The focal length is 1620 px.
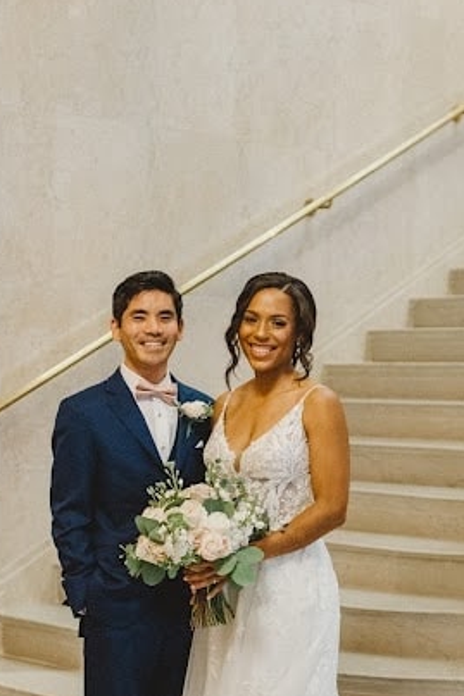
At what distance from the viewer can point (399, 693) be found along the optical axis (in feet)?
18.5

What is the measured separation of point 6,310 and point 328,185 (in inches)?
87.2

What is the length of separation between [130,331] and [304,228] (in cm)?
409

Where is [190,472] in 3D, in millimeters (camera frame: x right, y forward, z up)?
(-118, 4606, -357)

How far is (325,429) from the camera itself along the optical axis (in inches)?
173

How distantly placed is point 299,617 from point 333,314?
444 centimetres

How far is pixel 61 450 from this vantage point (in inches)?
180

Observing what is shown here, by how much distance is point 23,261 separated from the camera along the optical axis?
733cm

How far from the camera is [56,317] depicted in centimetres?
746

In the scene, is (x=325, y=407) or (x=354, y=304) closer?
(x=325, y=407)

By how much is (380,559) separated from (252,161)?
2571mm

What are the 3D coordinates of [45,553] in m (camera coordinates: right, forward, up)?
(-0.85, 7.40, -0.94)

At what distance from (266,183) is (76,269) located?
1.31 m

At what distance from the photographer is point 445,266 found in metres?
9.28

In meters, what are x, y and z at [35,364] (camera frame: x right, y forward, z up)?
(-0.89, 7.37, -0.08)

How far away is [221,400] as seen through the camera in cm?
468

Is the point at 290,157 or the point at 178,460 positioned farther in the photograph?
the point at 290,157

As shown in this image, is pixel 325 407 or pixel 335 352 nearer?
pixel 325 407

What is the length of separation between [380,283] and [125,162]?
187 centimetres

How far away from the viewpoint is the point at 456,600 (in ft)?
20.8

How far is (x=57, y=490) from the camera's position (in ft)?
15.0
